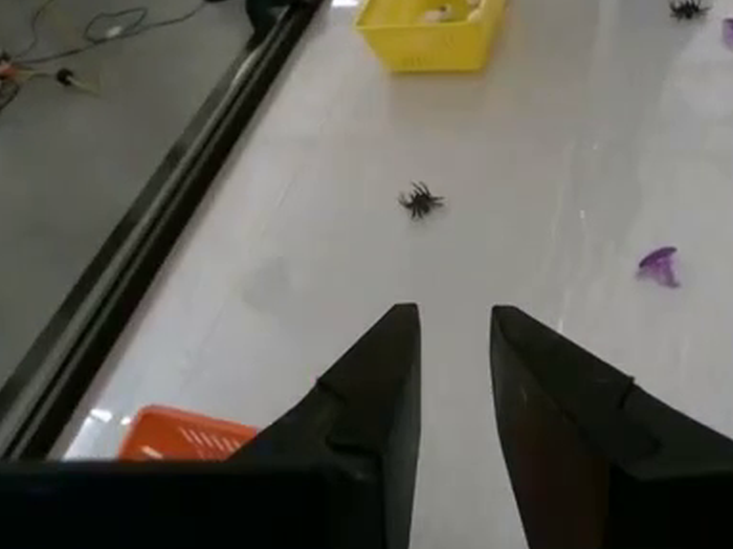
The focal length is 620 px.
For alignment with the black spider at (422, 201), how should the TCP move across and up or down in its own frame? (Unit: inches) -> Right by 0.2 in, then down by 3.2 in.
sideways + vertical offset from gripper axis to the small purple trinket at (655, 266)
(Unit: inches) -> Right by 5.5 in, then down by 3.7 in.
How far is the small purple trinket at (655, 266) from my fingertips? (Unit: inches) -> Around 11.5 in.
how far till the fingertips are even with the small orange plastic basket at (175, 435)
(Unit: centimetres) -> Around 17.7 cm.
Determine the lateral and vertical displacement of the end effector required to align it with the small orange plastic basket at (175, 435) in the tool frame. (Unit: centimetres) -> Left by 13.2 cm, then down by 16.5 cm.
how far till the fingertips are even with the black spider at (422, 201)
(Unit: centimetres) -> Around 32.9 cm.
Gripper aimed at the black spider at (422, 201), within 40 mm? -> No.
